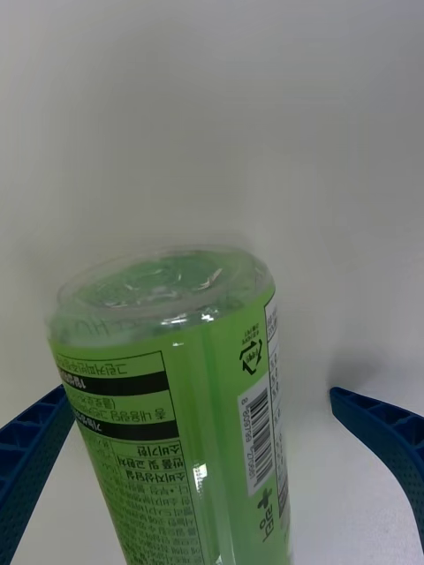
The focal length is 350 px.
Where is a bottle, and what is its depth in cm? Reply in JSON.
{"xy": [177, 389], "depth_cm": 7.3}
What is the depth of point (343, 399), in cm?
12.5
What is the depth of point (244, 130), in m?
0.106
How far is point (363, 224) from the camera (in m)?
0.109
